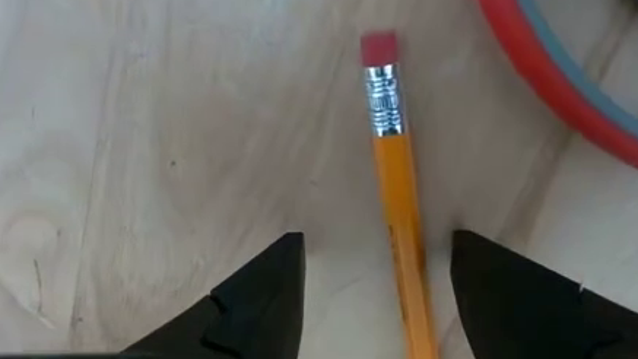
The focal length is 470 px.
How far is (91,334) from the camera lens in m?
0.12

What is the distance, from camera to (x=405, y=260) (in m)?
0.10

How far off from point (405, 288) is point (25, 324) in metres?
0.10

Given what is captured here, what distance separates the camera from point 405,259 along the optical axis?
103 mm

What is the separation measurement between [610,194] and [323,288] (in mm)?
65

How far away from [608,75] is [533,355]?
0.178 ft

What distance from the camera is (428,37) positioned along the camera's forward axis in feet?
0.29

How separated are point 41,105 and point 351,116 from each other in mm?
66

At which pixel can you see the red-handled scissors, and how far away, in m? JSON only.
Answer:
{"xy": [632, 43], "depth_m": 0.085}

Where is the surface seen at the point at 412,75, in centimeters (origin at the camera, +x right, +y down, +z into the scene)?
(1.8, -2.0, 9.1)

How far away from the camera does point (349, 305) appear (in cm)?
11.2

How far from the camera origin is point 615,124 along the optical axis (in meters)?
0.08

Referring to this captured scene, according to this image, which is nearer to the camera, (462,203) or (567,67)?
(567,67)

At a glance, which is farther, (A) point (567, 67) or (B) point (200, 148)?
(B) point (200, 148)

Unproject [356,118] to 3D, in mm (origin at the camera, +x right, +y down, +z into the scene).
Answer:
(8, -12, 96)

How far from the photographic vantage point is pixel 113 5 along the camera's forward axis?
0.09 meters

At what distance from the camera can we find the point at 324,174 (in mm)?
101

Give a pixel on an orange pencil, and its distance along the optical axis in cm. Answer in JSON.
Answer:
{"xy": [399, 202], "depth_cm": 9.9}

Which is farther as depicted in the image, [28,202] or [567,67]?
[28,202]
